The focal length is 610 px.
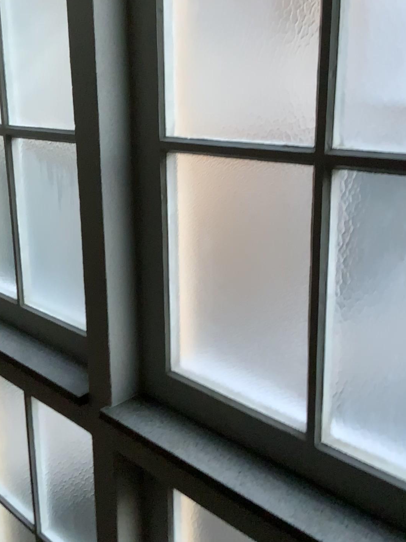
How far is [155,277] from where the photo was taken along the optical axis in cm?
221

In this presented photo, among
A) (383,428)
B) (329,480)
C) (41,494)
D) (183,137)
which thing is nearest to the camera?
(383,428)

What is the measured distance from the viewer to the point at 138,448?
2244 millimetres

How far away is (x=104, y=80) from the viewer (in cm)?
193

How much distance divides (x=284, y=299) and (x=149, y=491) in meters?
1.15

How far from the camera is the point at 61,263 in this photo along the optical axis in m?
2.58

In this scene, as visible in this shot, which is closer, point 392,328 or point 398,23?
point 398,23

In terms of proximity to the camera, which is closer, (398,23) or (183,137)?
(398,23)

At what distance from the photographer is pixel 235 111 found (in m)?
1.78

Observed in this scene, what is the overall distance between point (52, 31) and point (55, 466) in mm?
2121

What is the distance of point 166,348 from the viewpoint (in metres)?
2.29

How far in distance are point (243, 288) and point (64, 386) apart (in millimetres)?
933

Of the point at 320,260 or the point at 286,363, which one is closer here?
the point at 320,260

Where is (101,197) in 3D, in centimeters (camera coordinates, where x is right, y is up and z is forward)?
(-34, 25, 203)

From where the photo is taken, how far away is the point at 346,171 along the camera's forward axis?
5.14 feet

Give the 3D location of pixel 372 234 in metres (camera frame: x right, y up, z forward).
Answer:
(0.43, 0.09, 1.57)

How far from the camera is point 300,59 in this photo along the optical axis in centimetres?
160

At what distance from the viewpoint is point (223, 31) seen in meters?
1.73

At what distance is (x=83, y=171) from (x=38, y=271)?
89 centimetres

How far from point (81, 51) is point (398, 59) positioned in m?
1.01

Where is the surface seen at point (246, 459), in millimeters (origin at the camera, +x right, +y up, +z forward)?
(135, -584, 1942)

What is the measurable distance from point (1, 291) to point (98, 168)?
1.50 meters

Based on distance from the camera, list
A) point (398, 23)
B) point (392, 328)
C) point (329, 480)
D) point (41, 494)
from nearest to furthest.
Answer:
point (398, 23)
point (392, 328)
point (329, 480)
point (41, 494)
